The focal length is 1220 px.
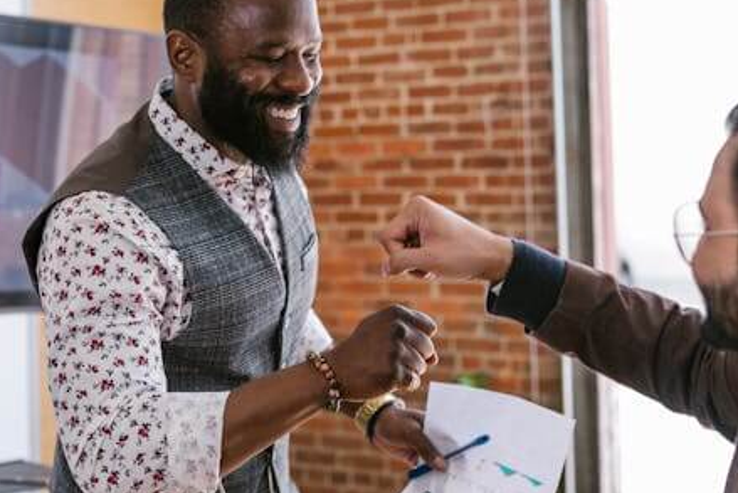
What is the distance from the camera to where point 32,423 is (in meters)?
4.29

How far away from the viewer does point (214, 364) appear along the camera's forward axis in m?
1.68

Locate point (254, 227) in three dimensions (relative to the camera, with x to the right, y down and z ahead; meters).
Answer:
(-0.16, -0.03, 1.77)

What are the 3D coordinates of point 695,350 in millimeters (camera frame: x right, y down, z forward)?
(464, 148, 1722)

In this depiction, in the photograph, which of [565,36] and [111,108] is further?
[565,36]

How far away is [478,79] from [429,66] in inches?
8.9

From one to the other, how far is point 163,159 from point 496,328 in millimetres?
3013

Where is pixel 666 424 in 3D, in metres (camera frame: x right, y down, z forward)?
(1.22, 0.73, 4.96)

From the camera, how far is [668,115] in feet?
14.5

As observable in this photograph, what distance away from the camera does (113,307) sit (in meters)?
1.50

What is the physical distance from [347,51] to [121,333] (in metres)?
3.56

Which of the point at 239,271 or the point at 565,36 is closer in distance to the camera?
the point at 239,271

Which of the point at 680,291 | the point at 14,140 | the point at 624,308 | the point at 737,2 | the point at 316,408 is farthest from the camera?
the point at 680,291

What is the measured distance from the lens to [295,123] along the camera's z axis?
70.0 inches

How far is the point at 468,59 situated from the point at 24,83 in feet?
5.74

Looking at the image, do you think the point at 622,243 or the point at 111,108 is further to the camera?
the point at 622,243

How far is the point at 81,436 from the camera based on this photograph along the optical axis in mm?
1465

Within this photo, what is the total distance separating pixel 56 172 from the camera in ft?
11.9

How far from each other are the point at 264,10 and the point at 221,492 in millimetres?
669

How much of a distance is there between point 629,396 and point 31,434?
222 cm

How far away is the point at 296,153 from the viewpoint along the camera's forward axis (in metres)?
1.87

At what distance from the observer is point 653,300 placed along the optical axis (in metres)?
1.78

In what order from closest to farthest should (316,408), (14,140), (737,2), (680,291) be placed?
(316,408)
(14,140)
(737,2)
(680,291)
